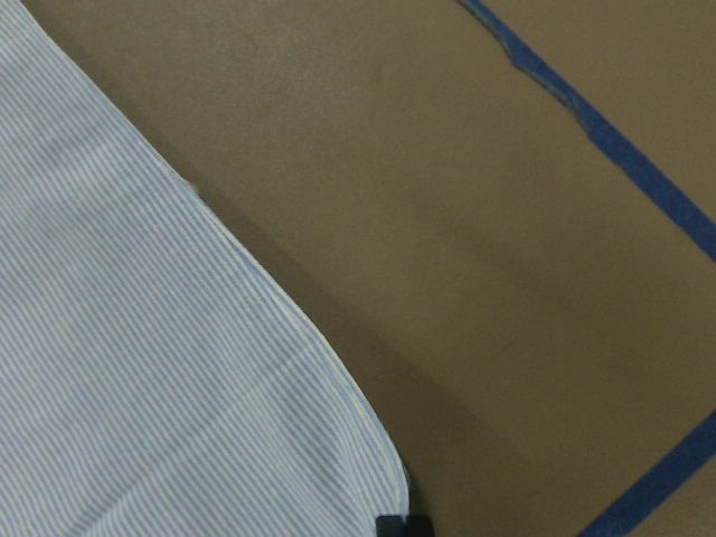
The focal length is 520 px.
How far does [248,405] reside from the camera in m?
0.173

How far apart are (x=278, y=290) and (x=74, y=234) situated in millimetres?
83

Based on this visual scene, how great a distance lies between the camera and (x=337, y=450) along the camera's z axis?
0.165 m

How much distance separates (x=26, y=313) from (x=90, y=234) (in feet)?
0.121

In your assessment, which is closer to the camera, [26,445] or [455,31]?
[26,445]

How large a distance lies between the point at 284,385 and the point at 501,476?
0.261ft

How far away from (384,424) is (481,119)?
118mm

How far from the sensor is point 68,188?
0.200 meters

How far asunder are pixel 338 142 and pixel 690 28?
140mm

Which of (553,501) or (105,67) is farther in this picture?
(105,67)

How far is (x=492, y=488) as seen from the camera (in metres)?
0.175

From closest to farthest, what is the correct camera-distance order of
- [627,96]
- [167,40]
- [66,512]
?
[66,512]
[627,96]
[167,40]

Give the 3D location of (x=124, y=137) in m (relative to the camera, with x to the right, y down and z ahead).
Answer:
(-0.091, -0.051, 0.202)

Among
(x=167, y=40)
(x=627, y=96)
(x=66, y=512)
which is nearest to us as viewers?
(x=66, y=512)

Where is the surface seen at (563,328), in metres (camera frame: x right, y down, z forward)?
(0.071, 0.021, 0.181)

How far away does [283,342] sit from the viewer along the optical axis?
17.8 centimetres

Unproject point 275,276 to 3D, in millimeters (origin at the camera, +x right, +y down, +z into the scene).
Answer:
(-31, 4, 194)

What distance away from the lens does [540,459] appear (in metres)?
0.175

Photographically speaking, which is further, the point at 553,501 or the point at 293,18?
the point at 293,18

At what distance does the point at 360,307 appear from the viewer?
18.9 centimetres

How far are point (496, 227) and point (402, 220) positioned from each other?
3.4 cm

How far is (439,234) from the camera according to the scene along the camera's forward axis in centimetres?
19.0

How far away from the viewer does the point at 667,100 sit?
19.1cm
